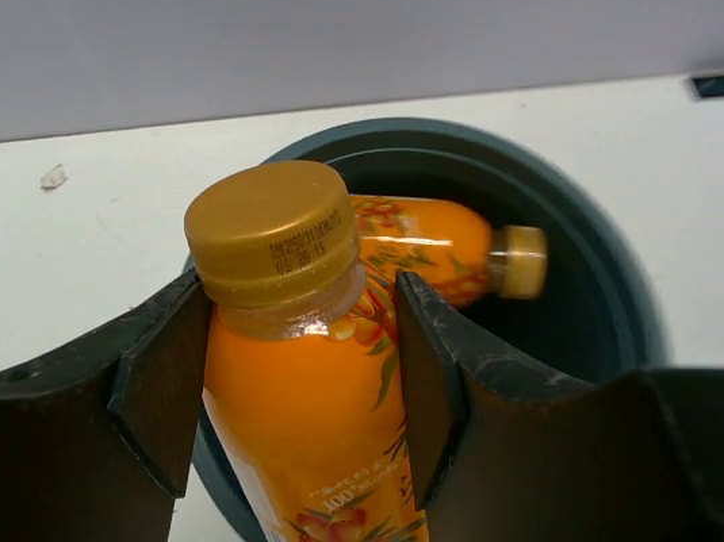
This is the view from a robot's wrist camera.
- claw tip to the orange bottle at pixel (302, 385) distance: 3.5 cm
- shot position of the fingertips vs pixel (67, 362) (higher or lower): higher
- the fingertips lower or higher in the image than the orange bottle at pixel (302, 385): higher
